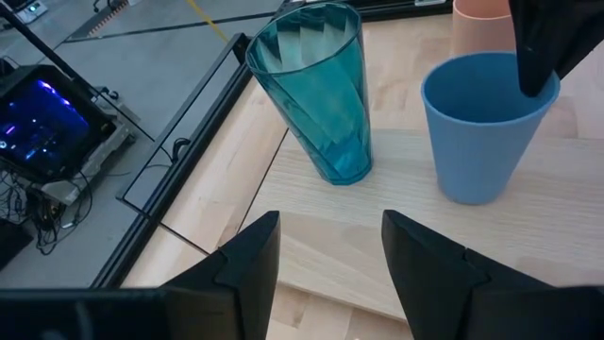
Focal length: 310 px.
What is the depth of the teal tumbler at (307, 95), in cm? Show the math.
Real span: about 7.5 cm
Endpoints: (271, 99), (365, 91)
Span in pixels = sqrt((365 - 271)^2 + (99 - 91)^2) = 94 px
Depth = focal length * real span / span in pixels = 310 * 7.5 / 94 = 24.7 cm
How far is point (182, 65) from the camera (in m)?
2.62
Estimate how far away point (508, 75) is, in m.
0.23
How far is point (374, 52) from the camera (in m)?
0.52
